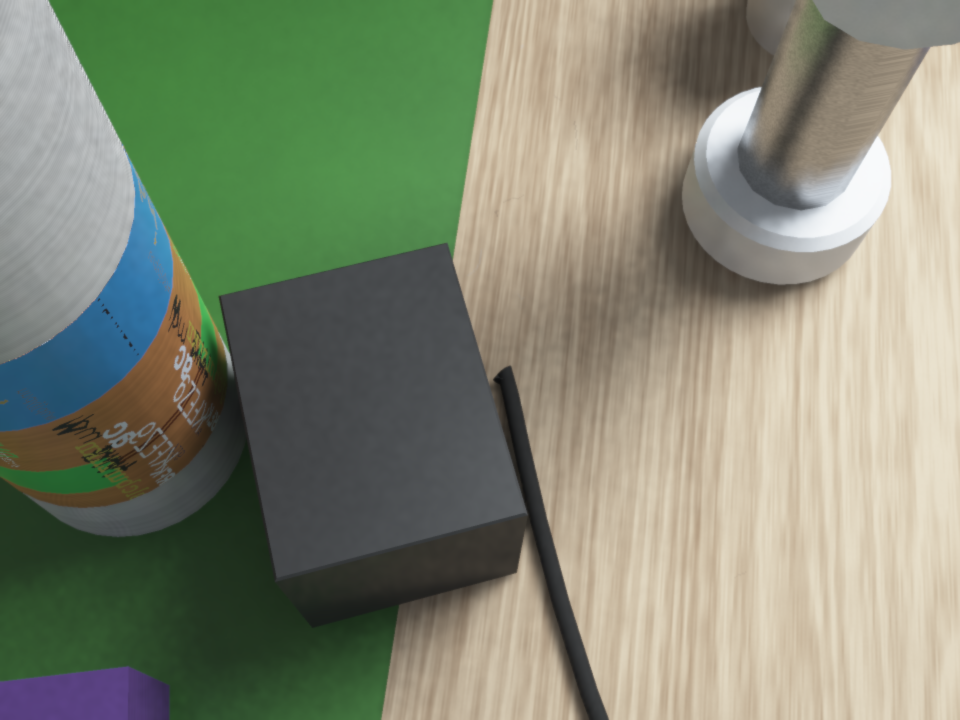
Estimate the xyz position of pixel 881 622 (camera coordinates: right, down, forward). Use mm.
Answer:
(143, 94, 390)

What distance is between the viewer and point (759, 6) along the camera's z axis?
472mm

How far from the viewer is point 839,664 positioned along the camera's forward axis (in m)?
0.384

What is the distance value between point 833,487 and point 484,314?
14.9 cm

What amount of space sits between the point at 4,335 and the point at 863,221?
1.009 ft

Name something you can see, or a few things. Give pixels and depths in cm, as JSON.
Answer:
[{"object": "box", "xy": [373, 435], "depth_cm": 32.9}]

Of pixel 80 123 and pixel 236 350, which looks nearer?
pixel 80 123

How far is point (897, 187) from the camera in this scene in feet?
1.512

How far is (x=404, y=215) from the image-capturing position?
454mm

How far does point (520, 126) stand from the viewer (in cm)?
47.1

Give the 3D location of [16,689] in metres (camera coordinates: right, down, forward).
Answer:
(-0.141, 0.100, 0.331)

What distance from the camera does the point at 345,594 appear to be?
0.352 metres

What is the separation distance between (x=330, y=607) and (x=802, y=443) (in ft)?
0.615

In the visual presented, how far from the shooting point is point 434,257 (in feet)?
1.158

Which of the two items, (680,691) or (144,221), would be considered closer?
(144,221)

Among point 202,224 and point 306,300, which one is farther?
point 202,224

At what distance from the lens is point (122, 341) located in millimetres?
288

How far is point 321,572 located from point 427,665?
0.085m
